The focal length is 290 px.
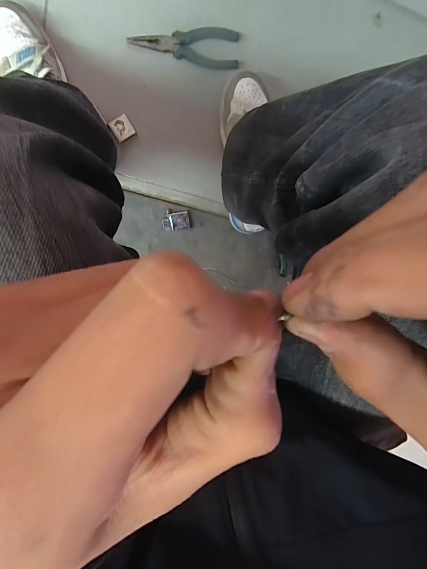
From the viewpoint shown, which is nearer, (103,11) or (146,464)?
(146,464)

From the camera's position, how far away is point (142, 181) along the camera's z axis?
0.578 m

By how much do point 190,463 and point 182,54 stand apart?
2.115 feet

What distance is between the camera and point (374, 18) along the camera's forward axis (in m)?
0.564

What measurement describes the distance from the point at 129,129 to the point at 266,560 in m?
0.611

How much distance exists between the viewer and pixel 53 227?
0.109 m

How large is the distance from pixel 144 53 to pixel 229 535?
0.669 m

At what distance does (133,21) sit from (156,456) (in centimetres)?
68.3

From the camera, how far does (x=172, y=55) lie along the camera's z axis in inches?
20.53

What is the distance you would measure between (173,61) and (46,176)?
1.779 ft

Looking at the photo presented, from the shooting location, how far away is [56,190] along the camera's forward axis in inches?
4.68

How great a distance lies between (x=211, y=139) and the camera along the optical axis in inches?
23.09

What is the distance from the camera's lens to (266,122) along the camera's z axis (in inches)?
13.77

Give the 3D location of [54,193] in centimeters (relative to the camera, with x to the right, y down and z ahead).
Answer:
(-6.4, -3.7, 11.7)

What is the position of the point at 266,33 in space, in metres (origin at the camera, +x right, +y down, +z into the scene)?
(0.100, -0.469, 0.544)

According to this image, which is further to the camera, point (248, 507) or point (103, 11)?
point (103, 11)

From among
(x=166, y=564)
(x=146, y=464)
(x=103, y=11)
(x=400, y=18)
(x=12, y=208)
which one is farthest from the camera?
(x=400, y=18)

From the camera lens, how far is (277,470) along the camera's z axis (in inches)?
7.05

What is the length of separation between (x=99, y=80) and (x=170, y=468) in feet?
2.089

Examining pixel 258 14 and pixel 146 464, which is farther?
pixel 258 14

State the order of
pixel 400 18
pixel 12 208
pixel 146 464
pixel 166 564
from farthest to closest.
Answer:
1. pixel 400 18
2. pixel 166 564
3. pixel 12 208
4. pixel 146 464

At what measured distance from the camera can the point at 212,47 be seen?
0.527 metres

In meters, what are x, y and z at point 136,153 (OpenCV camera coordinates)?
(-0.150, -0.255, 0.563)
